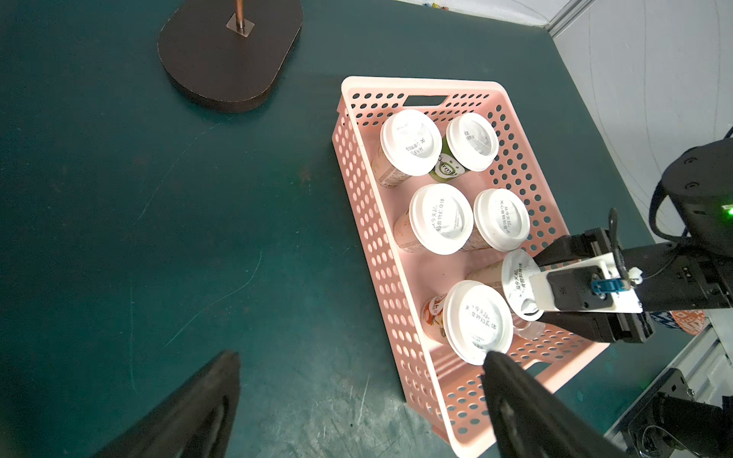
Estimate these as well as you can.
1. how much further forward from the fingertips to the lid near column 472, row 139
Measure in centimeters. Return JSON.
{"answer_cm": 26.4}
2. fingertips—the yogurt cup near column 410, row 145 distance? Measure in centimeters. Return JSON.
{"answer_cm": 23.3}
3. Is the lid near column 472, row 139 positioned to the left or right of the gripper in this frame? Return JSON.
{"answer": "right"}
